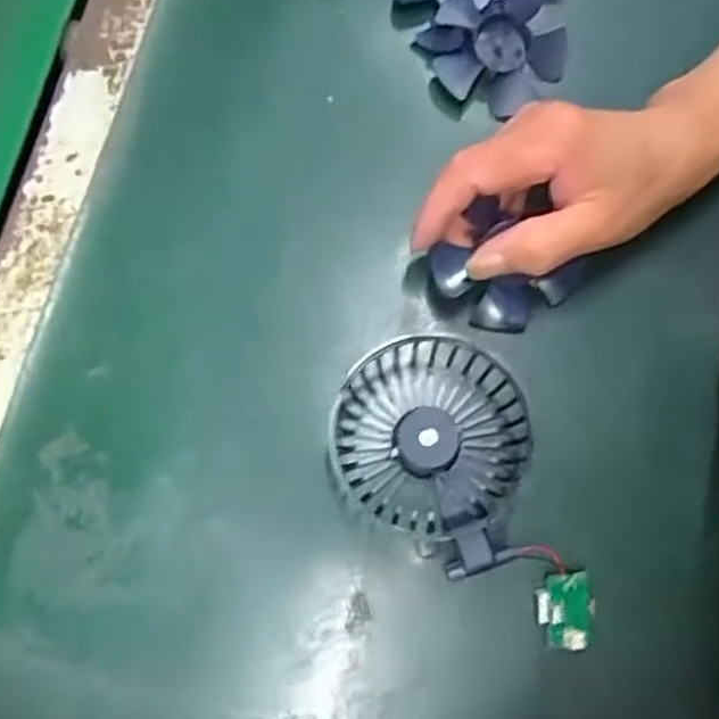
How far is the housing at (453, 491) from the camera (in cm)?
33.6
